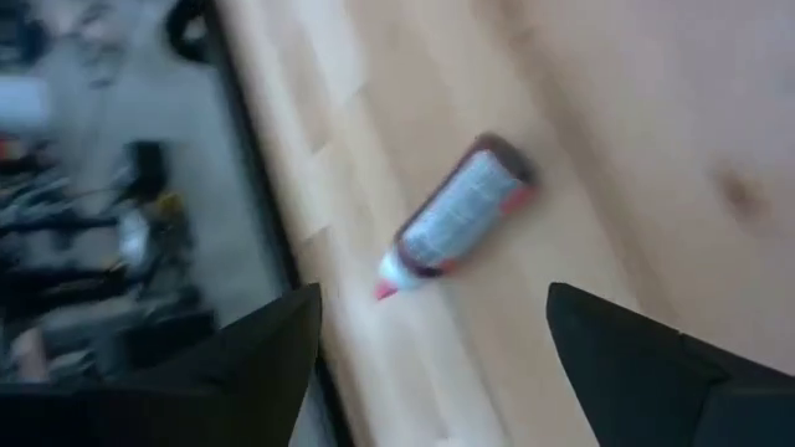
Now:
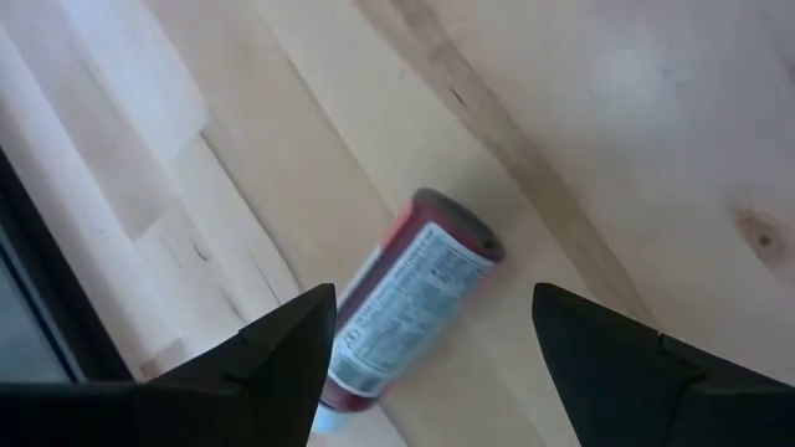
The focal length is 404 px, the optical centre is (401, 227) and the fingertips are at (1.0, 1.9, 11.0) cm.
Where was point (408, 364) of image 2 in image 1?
[458, 249]
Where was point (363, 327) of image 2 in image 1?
[432, 216]
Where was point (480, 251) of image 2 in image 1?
[516, 175]
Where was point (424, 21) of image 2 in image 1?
[512, 19]
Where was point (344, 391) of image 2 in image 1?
[416, 263]
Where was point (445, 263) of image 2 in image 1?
[488, 179]
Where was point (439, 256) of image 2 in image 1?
[484, 174]
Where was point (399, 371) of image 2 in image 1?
[452, 252]
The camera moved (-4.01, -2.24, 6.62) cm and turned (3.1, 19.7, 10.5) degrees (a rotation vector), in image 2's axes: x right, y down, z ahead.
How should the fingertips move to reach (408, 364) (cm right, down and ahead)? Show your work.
Match in image 1: (458, 249)
Lens distortion: small
Without the rotation = (458, 249) rotated by (-3.1, -19.7, -10.5) degrees = (323, 273)
Parallax in y = 273 - 364 = -91 px
Pixels from centre = 273 - 227 = 46 px
Depth = (focal length · move down - pixels from centre · move ahead) / parallax = (404 · (-2.24) - 46 · 6.62) / (-91) = (-904.96 - 304.52) / (-91) = -1209.48 / (-91) = 13.3 cm
Right of the camera = (x - centre x) · depth / focal length = (408 - 401) · 13.3 / 404 = 0.2 cm
Down from the camera = (y - centre y) · depth / focal length = (364 - 227) · 13.3 / 404 = 4.5 cm
From the fingertips = (right, down, depth) - fingertips = (0.2, 4.5, 13.3) - (1.0, 1.9, 11.0) = (-0.8, 2.6, 2.3) cm
Between the fingers? no
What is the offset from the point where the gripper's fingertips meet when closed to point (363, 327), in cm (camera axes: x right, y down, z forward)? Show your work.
Match in image 1: (432, 216)
Lens distortion: small
Without the rotation = (432, 216) rotated by (-3.1, -19.7, -10.5) degrees = (291, 245)
Parallax in y = 245 - 327 = -82 px
Pixels from centre = 245 - 227 = 18 px
Depth = (focal length · move down - pixels from centre · move ahead) / parallax = (404 · (-2.24) - 18 · 6.62) / (-82) = (-904.96 - 119.16) / (-82) = -1024.12 / (-82) = 12.5 cm
Right of the camera = (x - centre x) · depth / focal length = (363 - 401) · 12.5 / 404 = -1.2 cm
Down from the camera = (y - centre y) · depth / focal length = (327 - 227) · 12.5 / 404 = 3.1 cm
From the fingertips = (right, down, depth) - fingertips = (-1.2, 3.1, 12.5) - (1.0, 1.9, 11.0) = (-2.2, 1.2, 1.5) cm
Between the fingers? maybe
